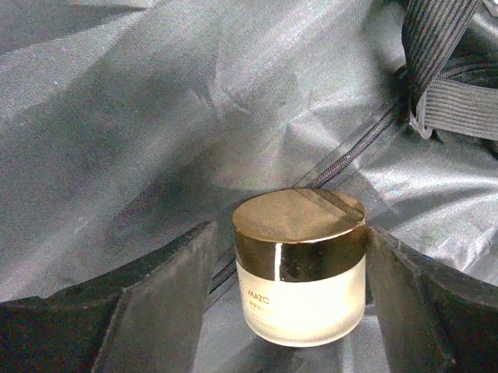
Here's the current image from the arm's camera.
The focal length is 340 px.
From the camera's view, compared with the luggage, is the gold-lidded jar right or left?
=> Right.
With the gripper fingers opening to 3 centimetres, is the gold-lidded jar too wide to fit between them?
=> Yes.
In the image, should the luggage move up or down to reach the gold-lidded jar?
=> Down.
